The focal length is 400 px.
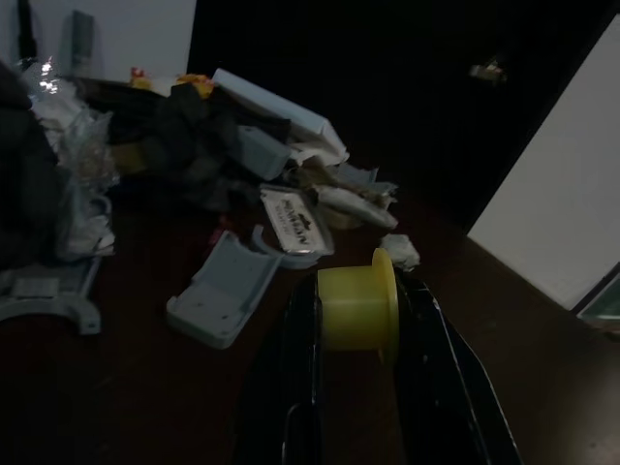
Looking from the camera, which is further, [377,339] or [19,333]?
[19,333]

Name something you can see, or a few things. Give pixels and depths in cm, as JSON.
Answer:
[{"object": "grey plastic shell", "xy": [220, 298], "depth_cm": 29.5}, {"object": "small yellow plastic spool", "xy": [356, 310], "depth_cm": 9.5}]

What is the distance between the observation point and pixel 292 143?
506 mm

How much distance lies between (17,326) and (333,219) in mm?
308

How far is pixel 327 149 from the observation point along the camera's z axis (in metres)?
0.52

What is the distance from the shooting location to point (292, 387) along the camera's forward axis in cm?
7.1

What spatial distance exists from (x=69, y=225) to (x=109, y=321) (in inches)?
2.73

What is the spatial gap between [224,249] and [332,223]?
0.16 meters

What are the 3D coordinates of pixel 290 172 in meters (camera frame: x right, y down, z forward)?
(-0.028, -0.073, 0.493)

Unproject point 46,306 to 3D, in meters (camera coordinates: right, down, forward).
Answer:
(-0.170, 0.048, 0.250)

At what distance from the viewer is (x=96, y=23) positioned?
2.230ft

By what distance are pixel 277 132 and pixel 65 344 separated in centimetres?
29.9

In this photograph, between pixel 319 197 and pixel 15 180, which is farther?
pixel 319 197

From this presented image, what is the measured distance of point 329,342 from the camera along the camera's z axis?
0.318ft

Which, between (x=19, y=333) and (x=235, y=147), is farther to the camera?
(x=235, y=147)

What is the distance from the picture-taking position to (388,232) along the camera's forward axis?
0.51m

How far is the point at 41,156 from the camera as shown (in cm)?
24.4

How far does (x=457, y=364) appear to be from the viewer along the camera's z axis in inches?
2.91
